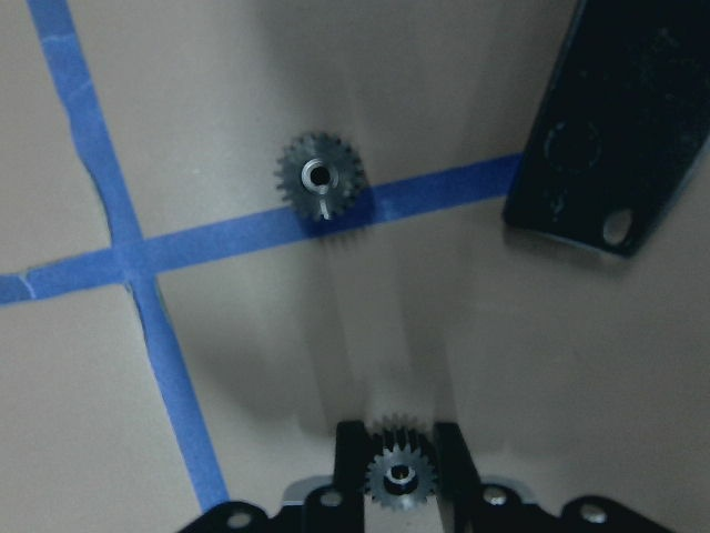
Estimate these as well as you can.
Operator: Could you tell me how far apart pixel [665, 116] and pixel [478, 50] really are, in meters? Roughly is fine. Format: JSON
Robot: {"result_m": 0.05}
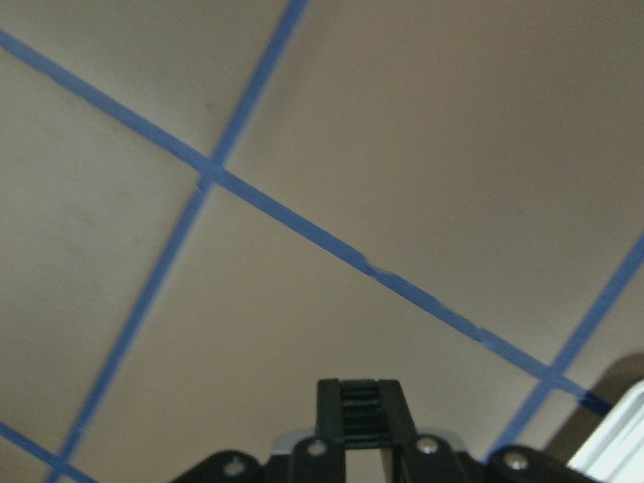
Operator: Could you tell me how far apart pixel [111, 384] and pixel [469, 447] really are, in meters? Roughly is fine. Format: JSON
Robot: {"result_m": 0.24}
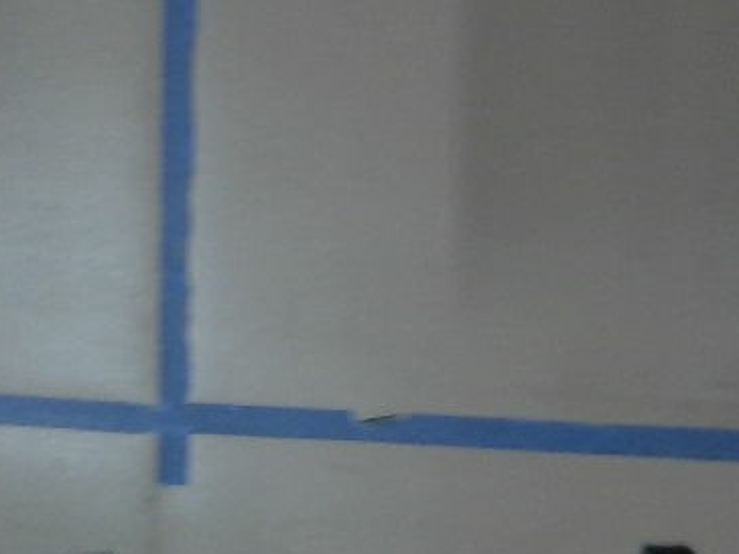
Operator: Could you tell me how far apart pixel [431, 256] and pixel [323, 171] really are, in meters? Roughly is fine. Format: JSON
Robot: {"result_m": 0.04}
